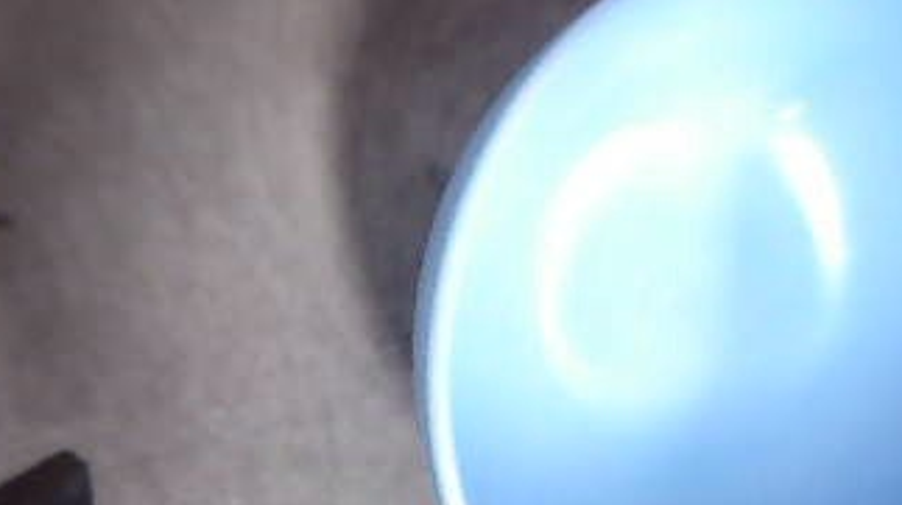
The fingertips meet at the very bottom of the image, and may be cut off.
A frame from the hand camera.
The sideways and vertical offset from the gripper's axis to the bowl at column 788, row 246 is 45 mm to the right and 34 mm down.
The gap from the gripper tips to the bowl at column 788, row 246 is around 146 mm.
